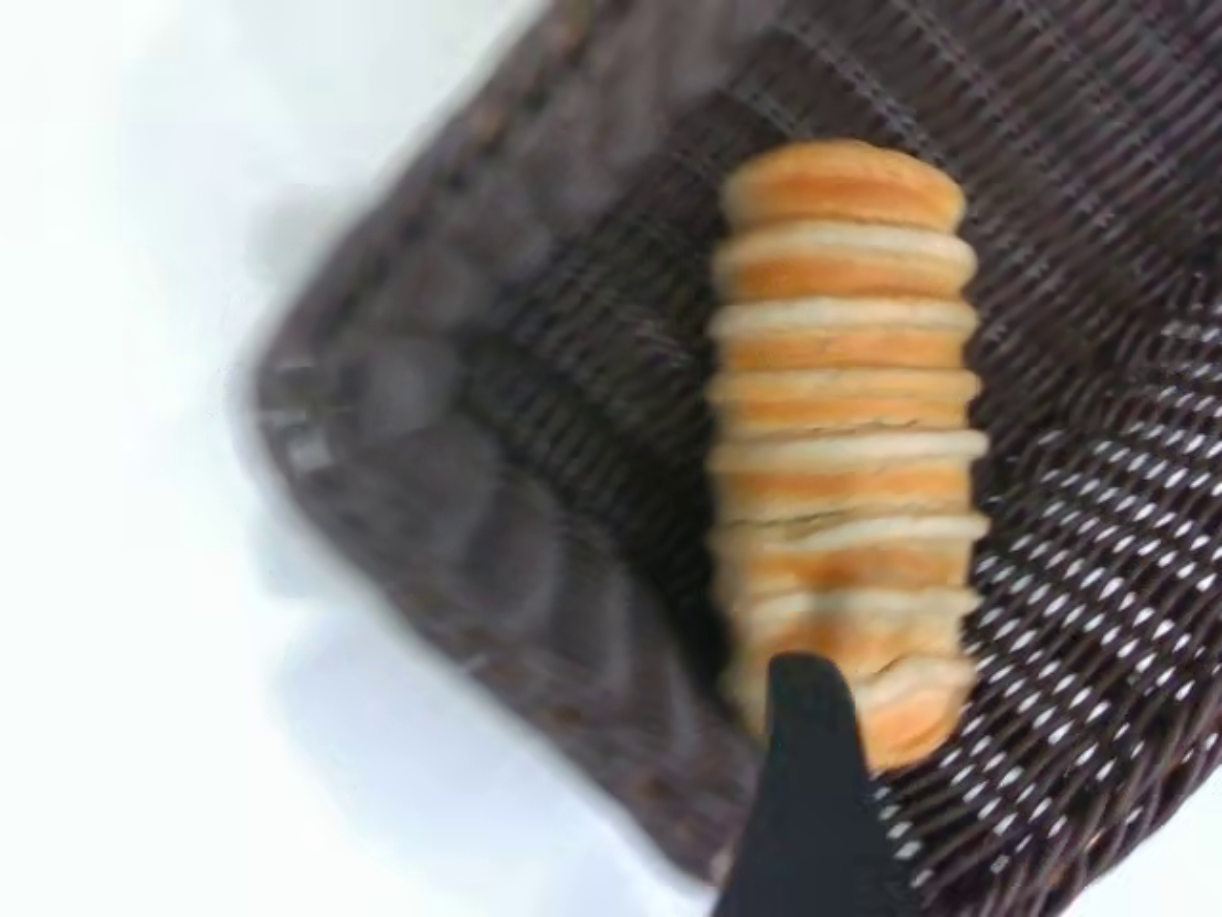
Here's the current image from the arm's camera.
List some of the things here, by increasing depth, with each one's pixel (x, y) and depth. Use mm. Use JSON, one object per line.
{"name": "orange striped bread roll", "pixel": [846, 530], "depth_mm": 268}
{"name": "brown wicker basket", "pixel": [487, 396], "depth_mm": 319}

